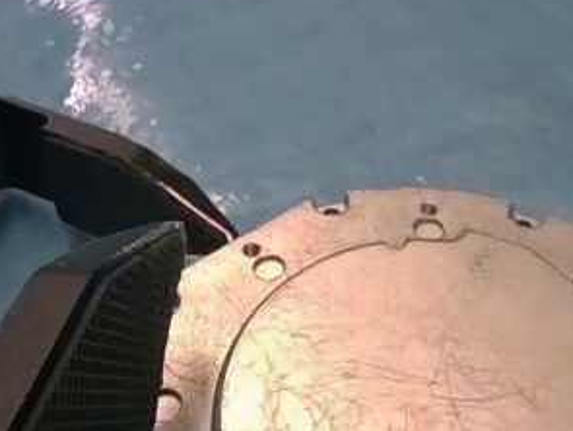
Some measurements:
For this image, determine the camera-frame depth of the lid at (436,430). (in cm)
8.9 cm
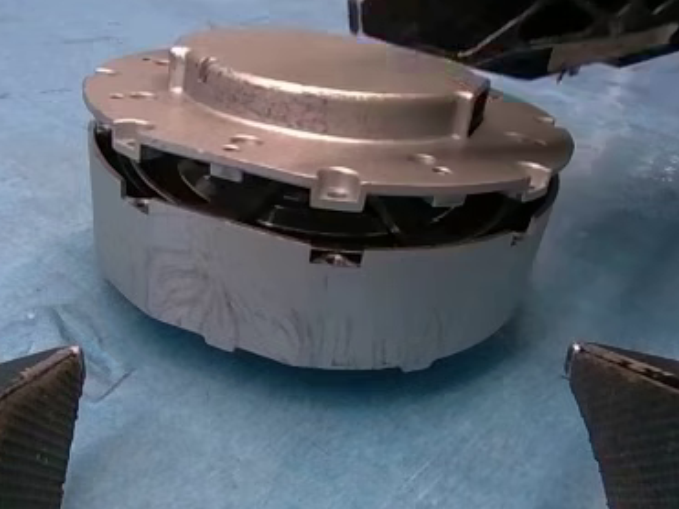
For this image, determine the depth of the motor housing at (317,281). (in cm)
11.0 cm
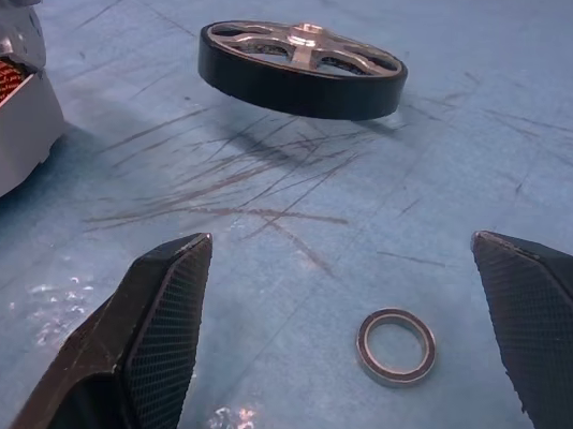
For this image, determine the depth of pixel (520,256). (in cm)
8.2 cm
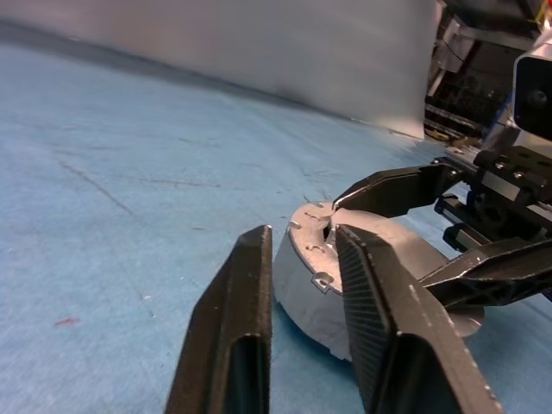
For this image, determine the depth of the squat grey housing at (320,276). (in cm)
12.5 cm
